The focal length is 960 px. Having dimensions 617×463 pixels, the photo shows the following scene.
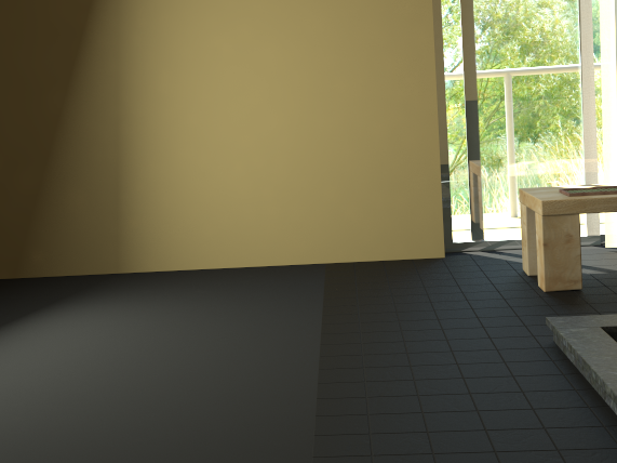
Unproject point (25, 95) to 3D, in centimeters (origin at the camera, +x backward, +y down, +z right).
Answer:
(-513, -74, -155)

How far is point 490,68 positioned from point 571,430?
2957mm

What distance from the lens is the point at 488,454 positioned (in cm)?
248

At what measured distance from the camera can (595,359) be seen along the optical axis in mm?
2958

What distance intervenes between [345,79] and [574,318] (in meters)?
2.09

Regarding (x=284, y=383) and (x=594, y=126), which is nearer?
(x=284, y=383)

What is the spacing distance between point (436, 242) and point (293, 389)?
2277 mm

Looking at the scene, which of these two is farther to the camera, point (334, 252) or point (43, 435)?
point (334, 252)

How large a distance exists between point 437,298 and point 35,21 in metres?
2.62

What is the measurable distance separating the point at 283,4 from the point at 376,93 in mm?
682

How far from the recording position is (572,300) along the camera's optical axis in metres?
4.08

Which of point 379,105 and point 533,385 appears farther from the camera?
point 379,105

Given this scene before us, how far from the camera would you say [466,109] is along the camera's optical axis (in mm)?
5244

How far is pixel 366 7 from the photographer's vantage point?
501 cm

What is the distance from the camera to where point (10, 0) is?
5.06 m

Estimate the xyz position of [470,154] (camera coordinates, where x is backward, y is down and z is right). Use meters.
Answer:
(-5.28, -0.42, 0.88)

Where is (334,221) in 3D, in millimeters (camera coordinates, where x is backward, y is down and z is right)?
(-5186, -57, 138)

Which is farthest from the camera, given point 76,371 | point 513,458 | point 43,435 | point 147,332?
point 147,332

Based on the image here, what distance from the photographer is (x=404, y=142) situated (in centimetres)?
511

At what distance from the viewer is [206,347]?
363 cm

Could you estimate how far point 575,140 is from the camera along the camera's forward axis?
5.25 m

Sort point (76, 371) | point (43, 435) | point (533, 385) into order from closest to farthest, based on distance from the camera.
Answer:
point (43, 435)
point (533, 385)
point (76, 371)

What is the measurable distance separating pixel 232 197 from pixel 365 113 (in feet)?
2.78
